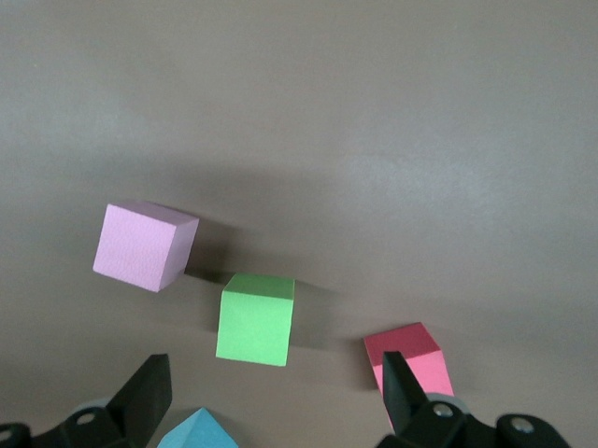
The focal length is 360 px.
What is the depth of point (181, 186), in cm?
35.2
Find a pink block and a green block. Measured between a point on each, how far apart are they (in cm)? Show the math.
Pink block: at (146, 238), depth ≈ 29.6 cm
Green block: at (256, 307), depth ≈ 30.3 cm
Offset across the image ≈ 10.7 cm
Depth offset = 30.3 − 29.6 = 0.7 cm
Distance = √(offset across the image² + depth offset²) = √(10.7² + 0.7²) = 10.7 cm
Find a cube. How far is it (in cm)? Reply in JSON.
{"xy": [200, 431], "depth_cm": 35.6}
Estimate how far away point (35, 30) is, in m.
0.342
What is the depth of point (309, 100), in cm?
33.5
